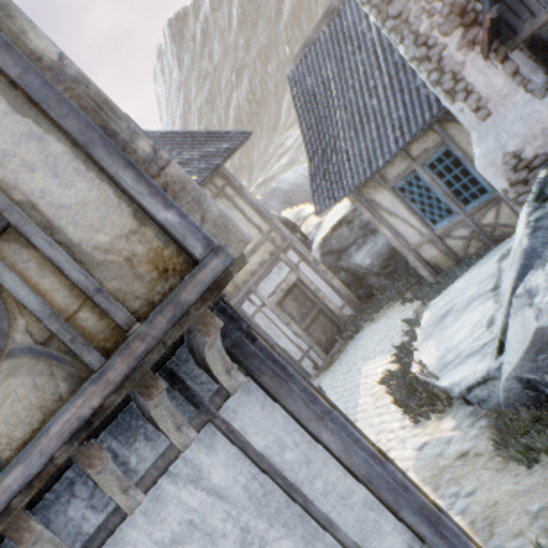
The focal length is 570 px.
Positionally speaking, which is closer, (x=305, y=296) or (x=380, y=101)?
(x=380, y=101)

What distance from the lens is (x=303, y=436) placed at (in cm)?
383

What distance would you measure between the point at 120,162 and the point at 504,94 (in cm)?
806

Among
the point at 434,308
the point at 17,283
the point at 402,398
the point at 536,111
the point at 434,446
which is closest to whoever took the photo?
the point at 17,283

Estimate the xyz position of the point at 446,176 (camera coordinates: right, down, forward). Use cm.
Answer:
(323, -174, 1276)

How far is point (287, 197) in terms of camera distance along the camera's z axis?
44170 mm

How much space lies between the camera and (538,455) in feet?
22.1

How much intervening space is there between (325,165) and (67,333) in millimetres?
12145

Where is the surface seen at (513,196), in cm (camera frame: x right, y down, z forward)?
(367, -108, 1050)

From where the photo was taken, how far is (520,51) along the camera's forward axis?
32.8ft

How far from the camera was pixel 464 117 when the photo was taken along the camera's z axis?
10396mm

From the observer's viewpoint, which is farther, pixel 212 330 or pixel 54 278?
pixel 212 330

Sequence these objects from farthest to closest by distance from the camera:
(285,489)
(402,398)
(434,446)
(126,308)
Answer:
(402,398), (434,446), (285,489), (126,308)

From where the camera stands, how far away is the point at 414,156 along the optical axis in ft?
42.2

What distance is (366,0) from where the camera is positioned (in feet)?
33.4

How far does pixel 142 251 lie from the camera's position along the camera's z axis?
315cm

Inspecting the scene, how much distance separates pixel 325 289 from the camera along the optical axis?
16948 millimetres

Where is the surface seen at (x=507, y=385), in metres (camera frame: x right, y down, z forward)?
(2.86, 1.49, 7.75)

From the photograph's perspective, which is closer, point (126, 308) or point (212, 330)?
point (126, 308)

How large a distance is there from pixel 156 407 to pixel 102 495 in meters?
0.64

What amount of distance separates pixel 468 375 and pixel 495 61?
4.61 m

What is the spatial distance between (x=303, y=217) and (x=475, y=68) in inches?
986

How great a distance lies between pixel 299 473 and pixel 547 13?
26.4 ft
